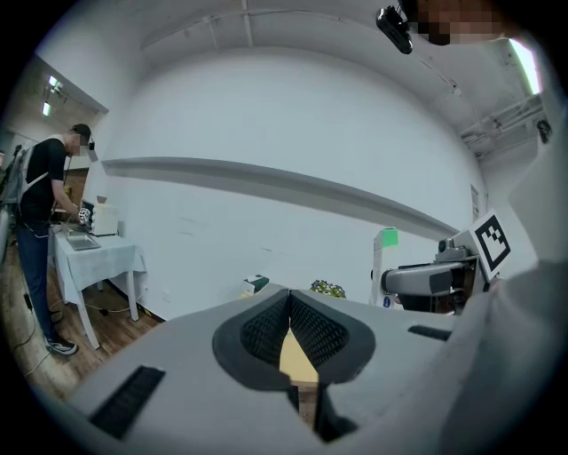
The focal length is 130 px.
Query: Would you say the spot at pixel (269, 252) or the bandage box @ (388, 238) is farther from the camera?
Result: the spot at pixel (269, 252)
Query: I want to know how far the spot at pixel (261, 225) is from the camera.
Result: 0.875 m
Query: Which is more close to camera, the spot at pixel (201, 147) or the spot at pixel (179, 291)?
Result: the spot at pixel (201, 147)
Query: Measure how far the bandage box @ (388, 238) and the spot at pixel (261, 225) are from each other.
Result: 0.791 m
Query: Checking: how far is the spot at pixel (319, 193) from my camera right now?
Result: 0.889 m
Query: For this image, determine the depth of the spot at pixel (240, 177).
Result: 0.875 m
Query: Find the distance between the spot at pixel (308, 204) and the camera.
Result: 0.885 m
